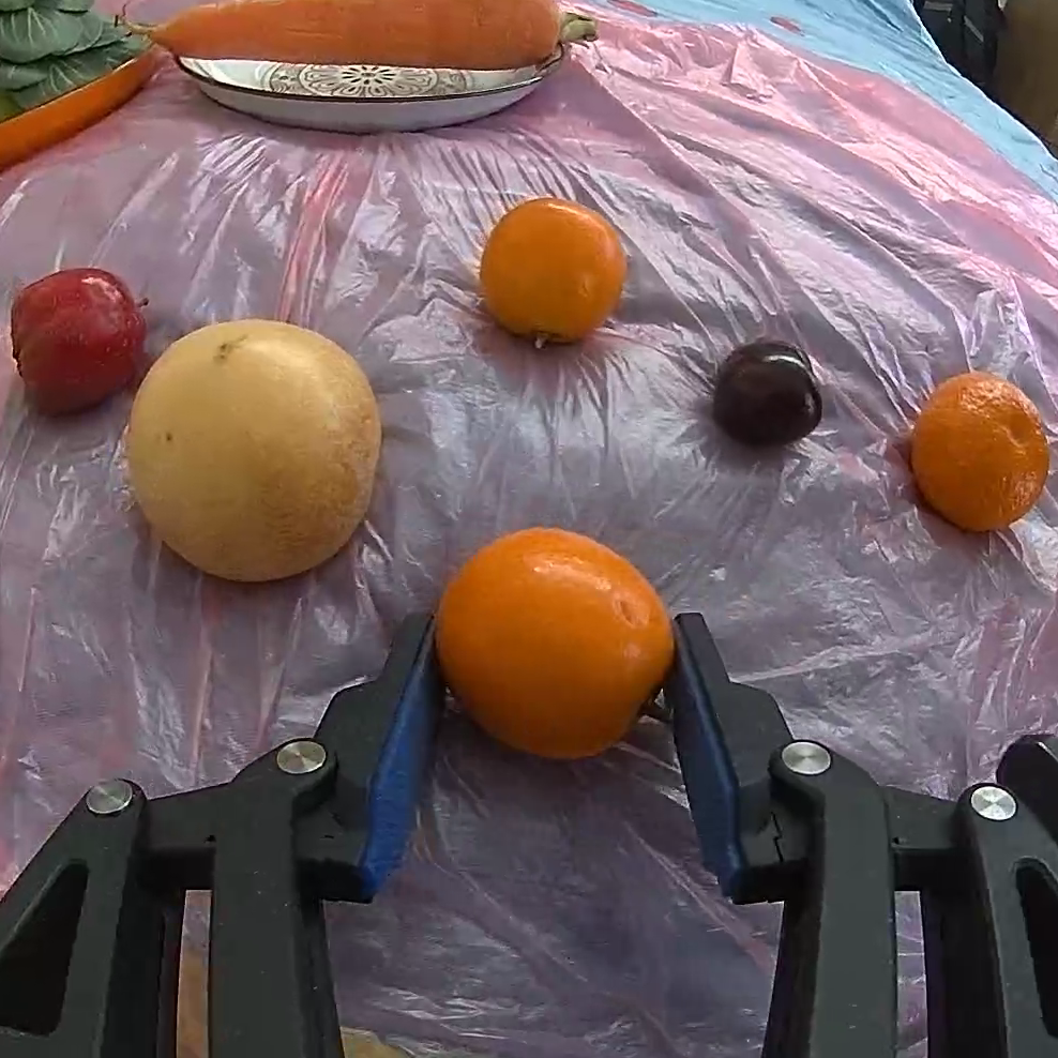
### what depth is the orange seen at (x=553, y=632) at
approx. 0.097 metres

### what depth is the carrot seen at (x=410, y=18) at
approx. 0.235 metres

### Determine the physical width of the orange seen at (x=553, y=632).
approx. 0.037 metres

